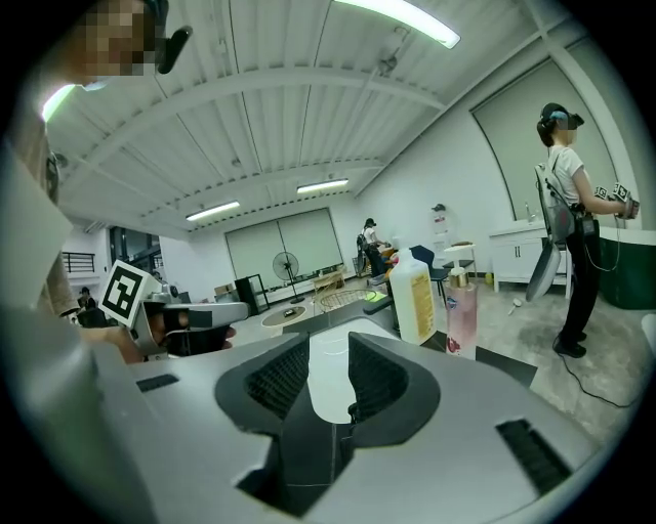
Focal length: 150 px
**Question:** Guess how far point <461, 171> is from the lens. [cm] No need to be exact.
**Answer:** Estimated at 179 centimeters.

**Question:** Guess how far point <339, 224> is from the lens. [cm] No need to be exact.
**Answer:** Estimated at 494 centimeters.

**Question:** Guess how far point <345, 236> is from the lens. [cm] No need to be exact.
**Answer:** Estimated at 496 centimeters.

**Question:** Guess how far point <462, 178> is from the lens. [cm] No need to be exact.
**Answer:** Estimated at 182 centimeters.

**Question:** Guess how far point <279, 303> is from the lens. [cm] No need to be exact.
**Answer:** Estimated at 431 centimeters.

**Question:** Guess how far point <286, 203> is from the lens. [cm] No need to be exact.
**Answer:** Estimated at 451 centimeters.

